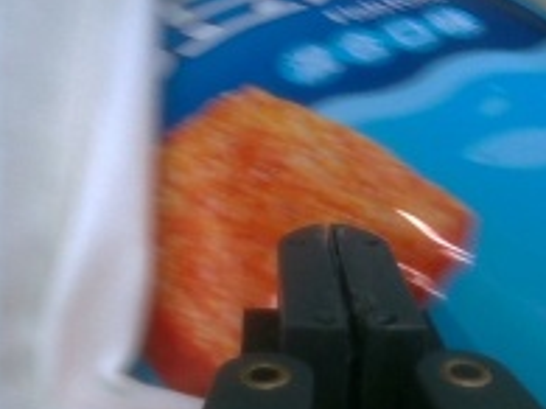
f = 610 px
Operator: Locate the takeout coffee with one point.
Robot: no takeout coffee visible
Operator: Please compare point x=469, y=217 and point x=306, y=267 and say which is nearer to the camera.
Robot: point x=306, y=267
Operator: The packet at pixel x=295, y=203 from point x=166, y=79, distance? No need to be exact.
Robot: ~6 cm
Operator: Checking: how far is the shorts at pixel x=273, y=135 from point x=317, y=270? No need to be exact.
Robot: shorts not found
